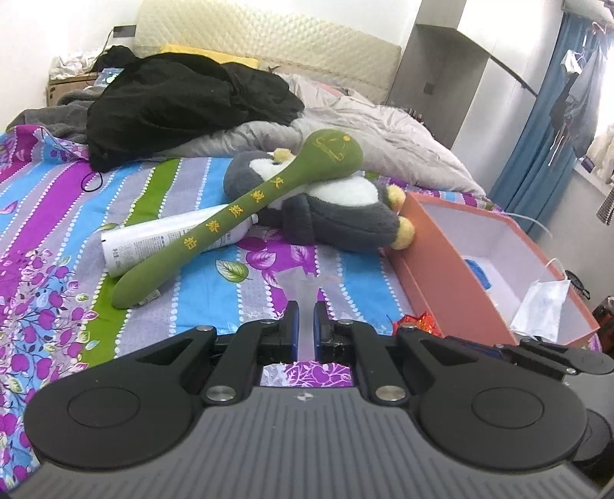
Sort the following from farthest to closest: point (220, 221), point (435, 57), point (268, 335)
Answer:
point (435, 57)
point (220, 221)
point (268, 335)

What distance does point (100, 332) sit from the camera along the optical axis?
23.6 cm

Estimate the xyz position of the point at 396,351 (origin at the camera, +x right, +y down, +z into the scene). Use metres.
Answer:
(0.030, 0.038, 0.090)

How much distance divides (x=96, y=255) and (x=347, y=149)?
16.22 inches

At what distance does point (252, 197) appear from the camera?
0.38 meters

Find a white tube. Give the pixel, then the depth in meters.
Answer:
(138, 241), 0.311 meters

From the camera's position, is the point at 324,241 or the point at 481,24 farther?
the point at 481,24

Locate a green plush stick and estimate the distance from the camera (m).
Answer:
(238, 214), 0.364 m

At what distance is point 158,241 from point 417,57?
222.8 cm

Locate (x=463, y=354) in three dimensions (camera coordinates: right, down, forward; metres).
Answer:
(0.048, 0.035, 0.074)

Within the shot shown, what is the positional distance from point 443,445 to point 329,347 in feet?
0.19

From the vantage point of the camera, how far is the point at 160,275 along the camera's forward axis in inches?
12.00

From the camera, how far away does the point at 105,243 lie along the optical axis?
0.938 ft

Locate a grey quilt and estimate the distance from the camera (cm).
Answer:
[383, 127], 106.3 cm

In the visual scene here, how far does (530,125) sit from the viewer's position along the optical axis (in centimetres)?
173.4

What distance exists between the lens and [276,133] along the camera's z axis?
24.10 inches

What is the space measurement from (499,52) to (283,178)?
80.49 inches

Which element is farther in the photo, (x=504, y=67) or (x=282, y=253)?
(x=504, y=67)

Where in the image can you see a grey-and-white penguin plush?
(338, 207)

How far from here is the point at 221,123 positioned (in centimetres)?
56.8

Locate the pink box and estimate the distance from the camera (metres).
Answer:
(441, 276), 0.361 metres

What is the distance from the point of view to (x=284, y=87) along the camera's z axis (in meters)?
0.91

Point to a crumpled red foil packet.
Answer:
(416, 321)
